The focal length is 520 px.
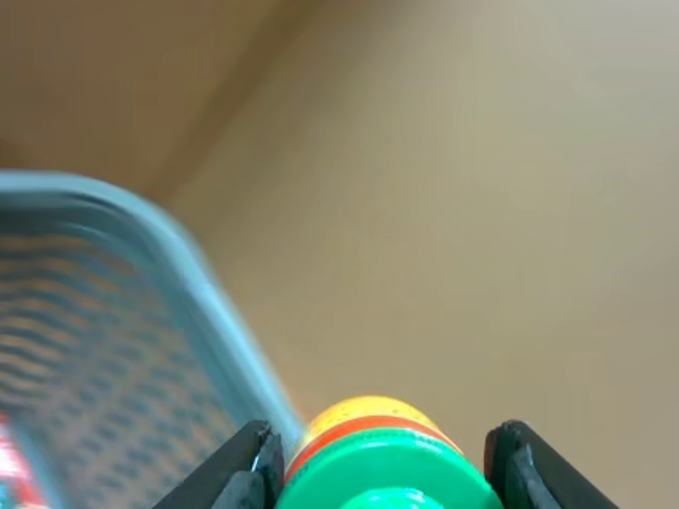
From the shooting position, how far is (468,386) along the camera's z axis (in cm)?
62.3

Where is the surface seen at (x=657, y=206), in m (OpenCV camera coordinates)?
(0.318, -0.048, 0.486)

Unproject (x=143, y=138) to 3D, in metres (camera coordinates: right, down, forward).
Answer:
(-0.215, -0.128, 0.593)

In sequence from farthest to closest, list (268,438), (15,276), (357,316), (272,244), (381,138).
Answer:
1. (272,244)
2. (357,316)
3. (381,138)
4. (15,276)
5. (268,438)

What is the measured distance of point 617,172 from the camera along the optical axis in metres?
0.50

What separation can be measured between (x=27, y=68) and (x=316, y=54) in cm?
30.9

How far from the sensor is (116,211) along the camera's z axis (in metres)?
0.35

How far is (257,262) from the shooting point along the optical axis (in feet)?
2.53

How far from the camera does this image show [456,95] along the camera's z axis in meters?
0.58

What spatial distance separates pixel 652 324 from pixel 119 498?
20.45 inches

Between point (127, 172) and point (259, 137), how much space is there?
17.1 cm

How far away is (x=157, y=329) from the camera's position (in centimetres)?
38.3

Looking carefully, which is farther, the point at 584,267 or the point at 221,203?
the point at 221,203

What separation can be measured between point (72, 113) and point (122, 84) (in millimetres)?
54

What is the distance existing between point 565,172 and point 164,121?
440mm

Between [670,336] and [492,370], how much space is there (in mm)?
197

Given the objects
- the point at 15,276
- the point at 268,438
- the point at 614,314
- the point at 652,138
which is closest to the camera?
the point at 268,438

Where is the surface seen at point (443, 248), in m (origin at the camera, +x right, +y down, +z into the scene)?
(0.126, -0.007, 0.616)

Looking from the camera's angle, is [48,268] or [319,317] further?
[319,317]

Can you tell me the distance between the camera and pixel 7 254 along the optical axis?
1.128 ft

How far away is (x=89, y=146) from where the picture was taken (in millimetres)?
559

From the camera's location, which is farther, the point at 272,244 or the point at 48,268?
the point at 272,244

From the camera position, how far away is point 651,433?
0.52m
